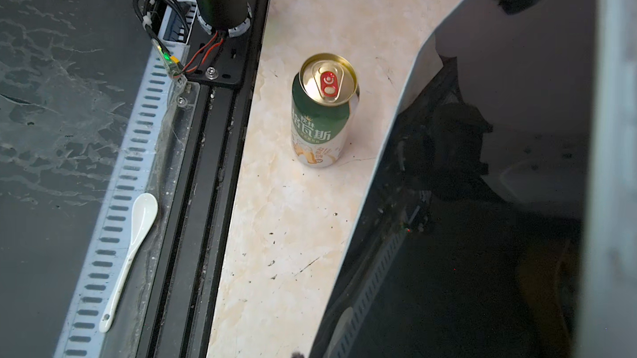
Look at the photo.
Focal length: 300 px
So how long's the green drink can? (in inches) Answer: 4.7 inches
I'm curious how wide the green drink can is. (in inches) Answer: 2.3 inches
